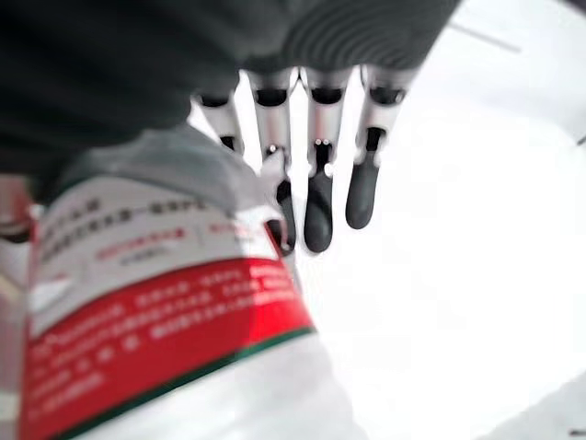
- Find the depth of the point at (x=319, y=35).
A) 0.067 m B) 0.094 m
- A
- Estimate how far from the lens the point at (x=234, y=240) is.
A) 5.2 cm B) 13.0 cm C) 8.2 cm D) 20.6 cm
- C
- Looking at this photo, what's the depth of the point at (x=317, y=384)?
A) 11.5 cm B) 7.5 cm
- B
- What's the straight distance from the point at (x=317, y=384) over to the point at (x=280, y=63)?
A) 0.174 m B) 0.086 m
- B
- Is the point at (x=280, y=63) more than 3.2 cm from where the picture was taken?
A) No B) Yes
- B
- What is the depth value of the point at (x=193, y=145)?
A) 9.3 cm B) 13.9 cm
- A
